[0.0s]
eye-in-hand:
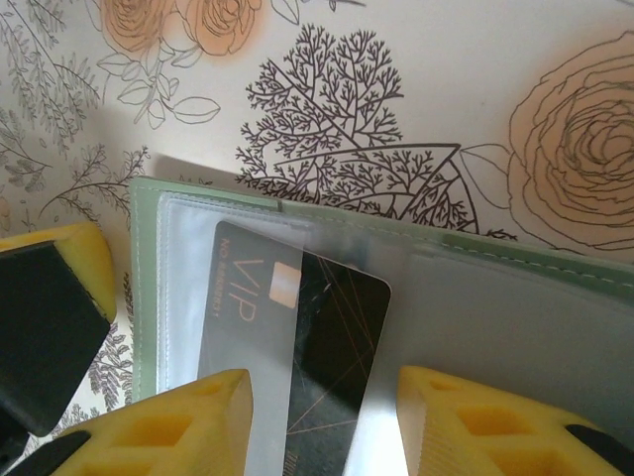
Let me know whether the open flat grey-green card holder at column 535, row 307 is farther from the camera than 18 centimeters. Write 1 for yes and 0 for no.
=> 0
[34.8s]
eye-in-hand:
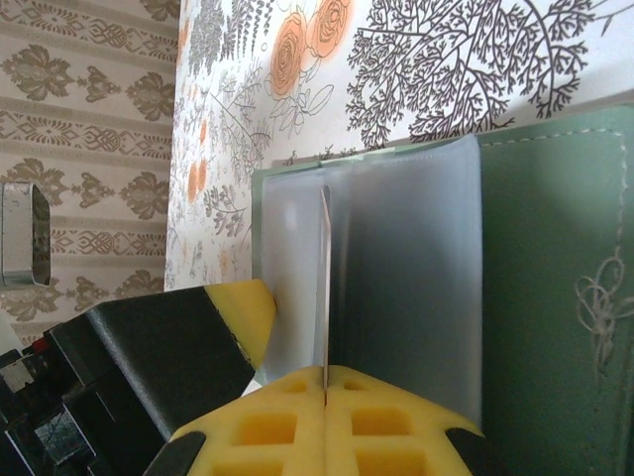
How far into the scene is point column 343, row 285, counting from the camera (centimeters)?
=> Roughly 12.5 centimeters from the viewpoint.
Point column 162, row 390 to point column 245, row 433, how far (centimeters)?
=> I'd say 6.3 centimeters.
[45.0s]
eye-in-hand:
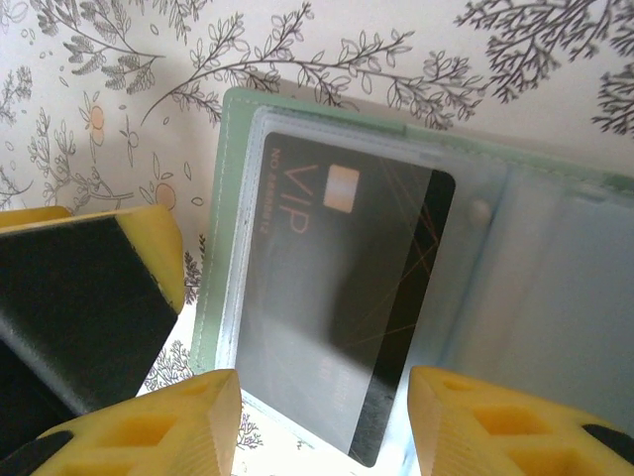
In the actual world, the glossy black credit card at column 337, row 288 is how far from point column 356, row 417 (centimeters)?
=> Best guess: 4.1 centimeters.
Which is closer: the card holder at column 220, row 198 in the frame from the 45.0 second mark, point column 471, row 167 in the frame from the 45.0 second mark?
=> Point column 471, row 167 in the frame from the 45.0 second mark.
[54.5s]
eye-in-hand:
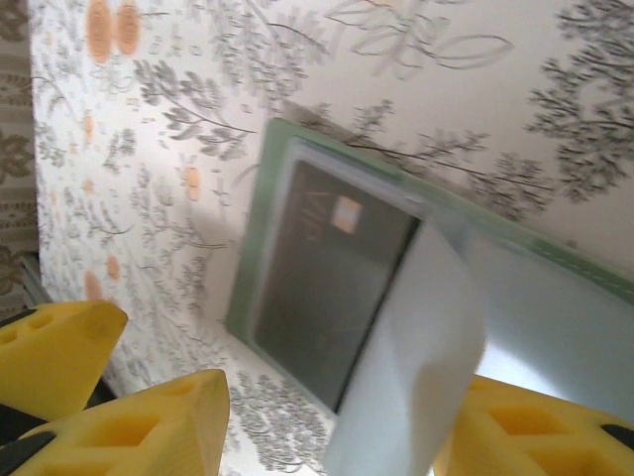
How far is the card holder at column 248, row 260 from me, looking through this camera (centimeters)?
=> Its depth is about 16.8 centimeters.
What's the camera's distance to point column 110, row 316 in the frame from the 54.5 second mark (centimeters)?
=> The depth is 17.2 centimeters.
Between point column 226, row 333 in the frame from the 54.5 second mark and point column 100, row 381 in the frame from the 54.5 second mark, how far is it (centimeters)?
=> Estimated: 21.4 centimeters.
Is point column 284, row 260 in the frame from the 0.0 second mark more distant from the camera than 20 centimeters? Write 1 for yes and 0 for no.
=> 0
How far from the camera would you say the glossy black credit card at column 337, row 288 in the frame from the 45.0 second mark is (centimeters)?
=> 11.3 centimeters.
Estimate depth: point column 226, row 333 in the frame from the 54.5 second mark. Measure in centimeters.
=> It's 20.5 centimeters away.
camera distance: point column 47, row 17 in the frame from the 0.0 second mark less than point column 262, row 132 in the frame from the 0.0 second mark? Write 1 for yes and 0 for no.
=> 0
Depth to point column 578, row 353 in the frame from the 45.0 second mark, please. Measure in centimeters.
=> 8.0 centimeters from the camera.
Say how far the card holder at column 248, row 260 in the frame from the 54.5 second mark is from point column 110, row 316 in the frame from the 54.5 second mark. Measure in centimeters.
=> 6.8 centimeters
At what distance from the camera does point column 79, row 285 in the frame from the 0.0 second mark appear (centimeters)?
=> Roughly 12.3 centimeters from the viewpoint.
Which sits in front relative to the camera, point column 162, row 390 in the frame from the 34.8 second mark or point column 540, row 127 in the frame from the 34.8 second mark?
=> Looks like point column 540, row 127 in the frame from the 34.8 second mark.
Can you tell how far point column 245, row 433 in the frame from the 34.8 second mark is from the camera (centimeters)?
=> Estimated at 6.9 centimeters.
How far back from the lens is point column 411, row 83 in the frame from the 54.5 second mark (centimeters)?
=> The camera is 11.9 centimeters from point column 411, row 83 in the frame from the 54.5 second mark.
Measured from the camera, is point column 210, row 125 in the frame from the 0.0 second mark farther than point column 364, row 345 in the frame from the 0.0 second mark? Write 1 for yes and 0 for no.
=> 1
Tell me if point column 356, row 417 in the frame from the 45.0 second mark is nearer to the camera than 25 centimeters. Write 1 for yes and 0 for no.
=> 1
